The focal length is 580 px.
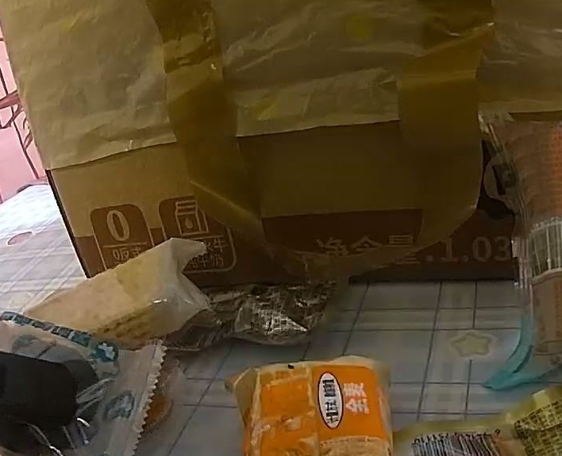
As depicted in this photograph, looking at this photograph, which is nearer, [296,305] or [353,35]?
[353,35]

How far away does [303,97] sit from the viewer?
0.240m

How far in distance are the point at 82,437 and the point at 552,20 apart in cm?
22.0

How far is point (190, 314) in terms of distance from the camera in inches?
9.71

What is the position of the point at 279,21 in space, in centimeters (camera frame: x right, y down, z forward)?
(-0.2, -8.5, 23.2)

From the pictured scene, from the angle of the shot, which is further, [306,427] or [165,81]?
[165,81]

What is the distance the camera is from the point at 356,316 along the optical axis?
0.834 ft

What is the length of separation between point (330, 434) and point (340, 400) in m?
0.014

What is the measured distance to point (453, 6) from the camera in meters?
0.208

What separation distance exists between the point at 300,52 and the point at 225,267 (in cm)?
11.5

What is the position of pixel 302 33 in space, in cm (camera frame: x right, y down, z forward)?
(0.8, -7.9, 23.1)

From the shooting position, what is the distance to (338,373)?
15.3 centimetres

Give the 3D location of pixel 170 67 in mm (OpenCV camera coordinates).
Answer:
(-49, -73, 255)

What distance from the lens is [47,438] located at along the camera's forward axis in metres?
0.175

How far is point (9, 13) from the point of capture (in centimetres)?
27.1

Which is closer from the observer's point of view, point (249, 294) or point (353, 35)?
point (353, 35)

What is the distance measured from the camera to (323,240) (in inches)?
10.54

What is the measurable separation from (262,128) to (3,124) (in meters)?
0.567

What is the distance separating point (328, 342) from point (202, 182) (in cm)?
9.3

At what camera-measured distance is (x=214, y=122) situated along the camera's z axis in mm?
256

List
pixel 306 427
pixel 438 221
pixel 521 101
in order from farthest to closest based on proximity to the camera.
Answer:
pixel 438 221 > pixel 521 101 > pixel 306 427

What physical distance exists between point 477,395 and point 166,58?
0.189 m

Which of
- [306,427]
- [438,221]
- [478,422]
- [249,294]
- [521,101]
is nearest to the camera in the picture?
[306,427]
